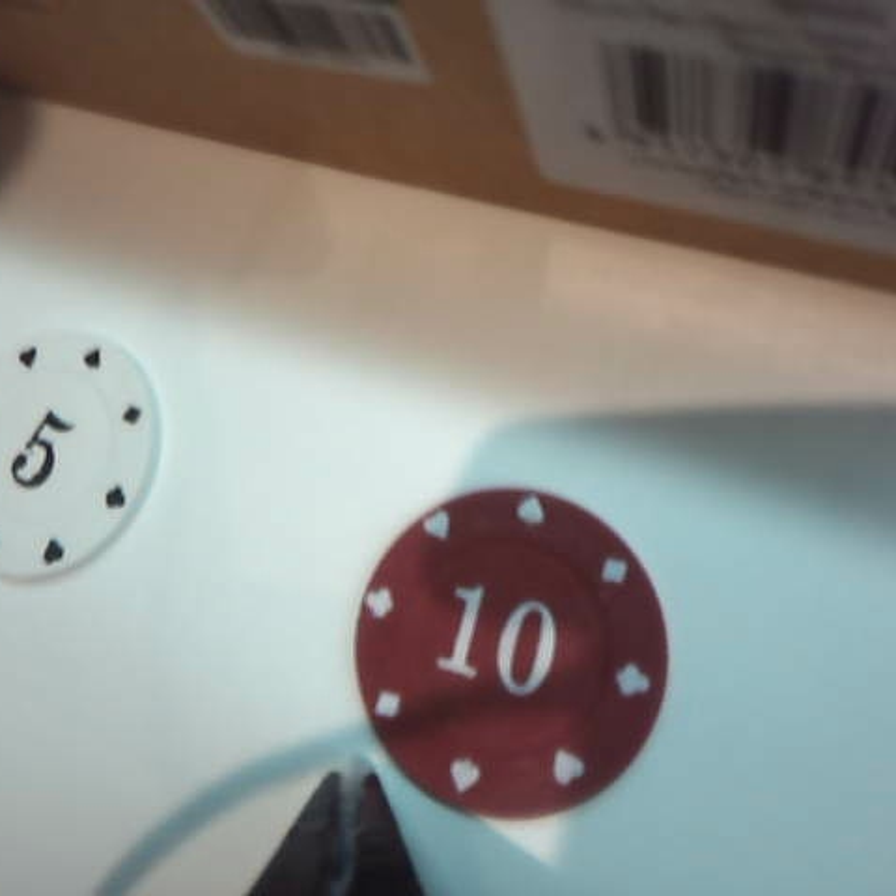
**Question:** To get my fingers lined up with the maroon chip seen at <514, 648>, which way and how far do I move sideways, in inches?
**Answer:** 0.7 in right.

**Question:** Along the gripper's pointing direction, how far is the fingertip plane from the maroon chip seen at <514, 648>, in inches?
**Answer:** Around 0.5 in.

